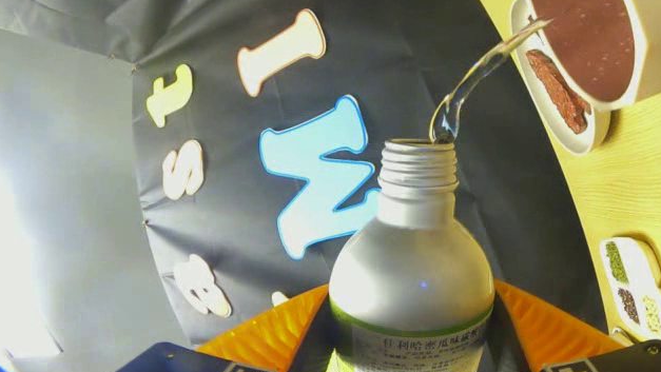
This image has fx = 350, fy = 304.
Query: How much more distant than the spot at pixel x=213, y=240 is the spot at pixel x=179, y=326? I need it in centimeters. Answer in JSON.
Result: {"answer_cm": 17.9}
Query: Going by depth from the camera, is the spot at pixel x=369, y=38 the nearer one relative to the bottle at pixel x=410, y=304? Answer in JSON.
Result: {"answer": false}
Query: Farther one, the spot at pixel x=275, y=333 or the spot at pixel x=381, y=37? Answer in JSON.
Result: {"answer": "spot at pixel x=381, y=37"}
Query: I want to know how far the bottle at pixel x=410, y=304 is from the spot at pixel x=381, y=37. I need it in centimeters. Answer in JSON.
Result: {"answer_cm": 69.8}
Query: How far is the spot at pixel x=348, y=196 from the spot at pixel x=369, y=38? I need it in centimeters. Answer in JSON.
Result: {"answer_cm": 38.9}
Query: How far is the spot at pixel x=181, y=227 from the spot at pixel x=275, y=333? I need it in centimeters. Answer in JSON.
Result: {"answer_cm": 95.8}
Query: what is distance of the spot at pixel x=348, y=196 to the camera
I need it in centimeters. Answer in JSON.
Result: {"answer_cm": 69.1}
